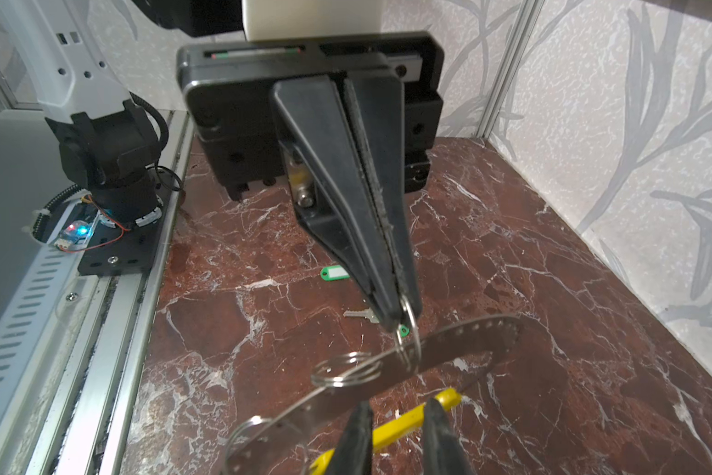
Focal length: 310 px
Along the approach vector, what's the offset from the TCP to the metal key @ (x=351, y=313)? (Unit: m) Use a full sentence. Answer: Measured along the approach axis, the fingertips are short of the metal key @ (x=351, y=313) by 0.252 metres.
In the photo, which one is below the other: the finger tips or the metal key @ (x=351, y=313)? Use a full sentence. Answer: The finger tips appear below the metal key @ (x=351, y=313) in the photo.
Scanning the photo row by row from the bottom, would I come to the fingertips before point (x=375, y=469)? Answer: No.
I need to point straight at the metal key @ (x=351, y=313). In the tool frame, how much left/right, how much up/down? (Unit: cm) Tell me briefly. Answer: It's 5.0 centimetres to the left and 17.7 centimetres down.
